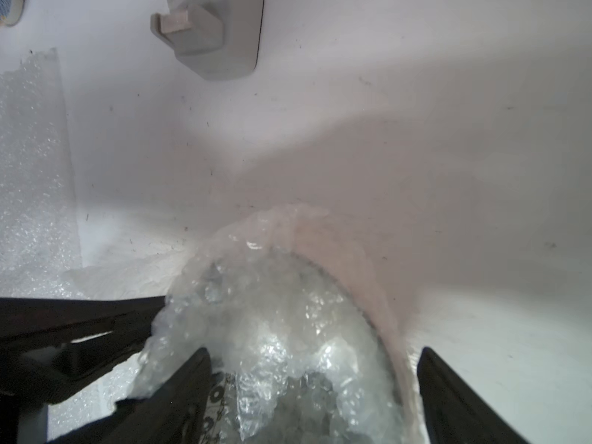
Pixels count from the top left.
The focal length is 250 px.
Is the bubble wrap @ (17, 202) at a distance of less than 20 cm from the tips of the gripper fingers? no
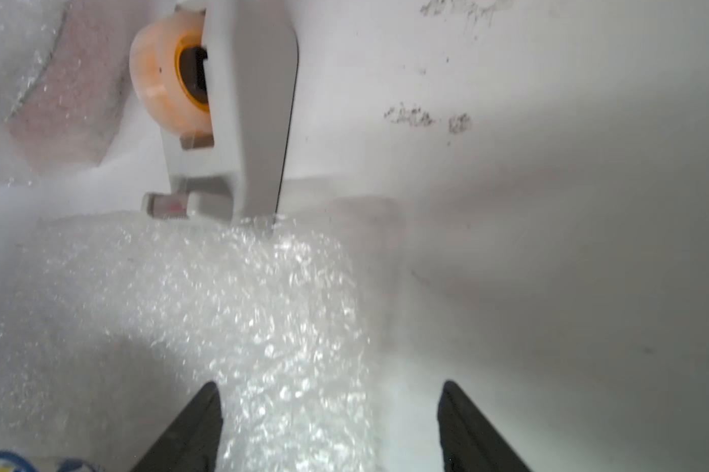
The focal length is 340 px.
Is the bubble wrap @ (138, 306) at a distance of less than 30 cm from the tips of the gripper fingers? yes
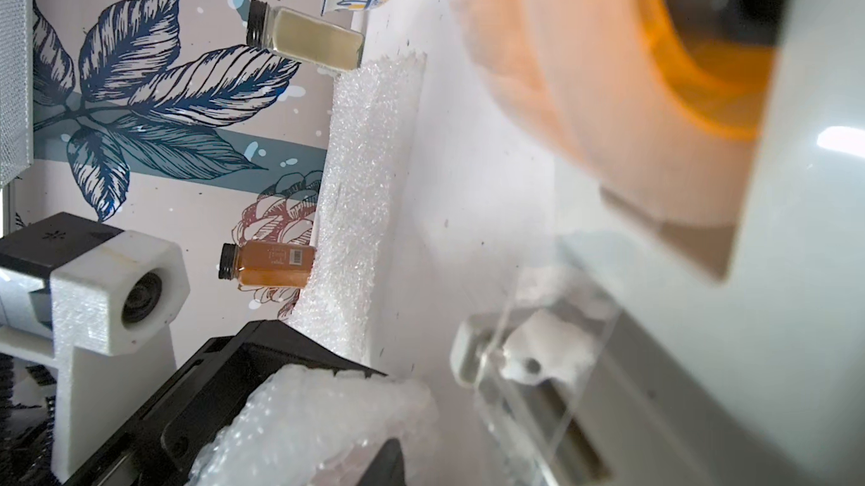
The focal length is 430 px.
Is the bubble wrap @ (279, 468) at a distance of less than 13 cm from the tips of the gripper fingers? yes
